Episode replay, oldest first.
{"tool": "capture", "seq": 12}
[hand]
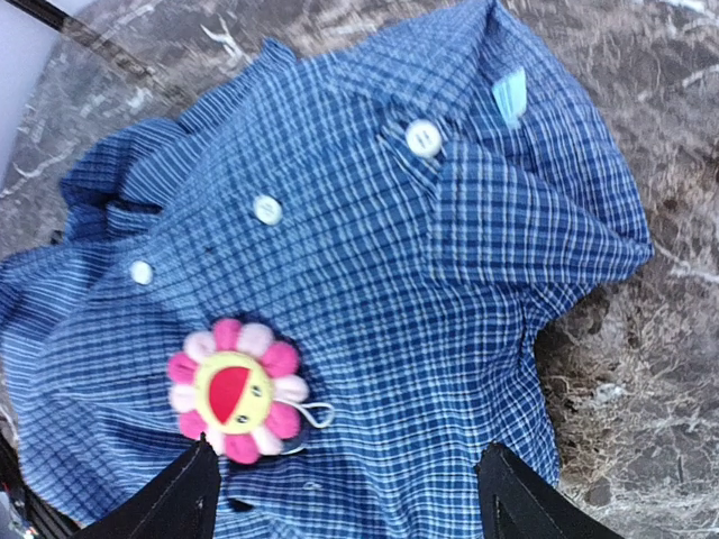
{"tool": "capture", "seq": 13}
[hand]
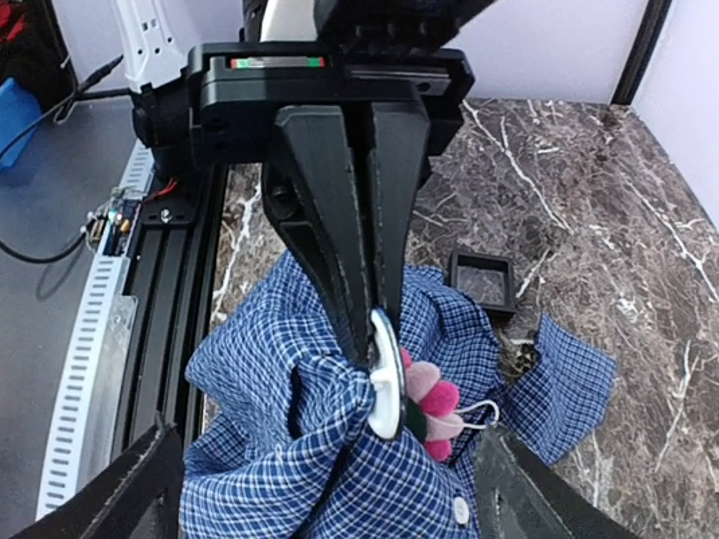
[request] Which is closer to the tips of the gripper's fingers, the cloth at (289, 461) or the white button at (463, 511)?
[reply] cloth
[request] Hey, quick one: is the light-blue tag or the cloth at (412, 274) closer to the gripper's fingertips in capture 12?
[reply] cloth
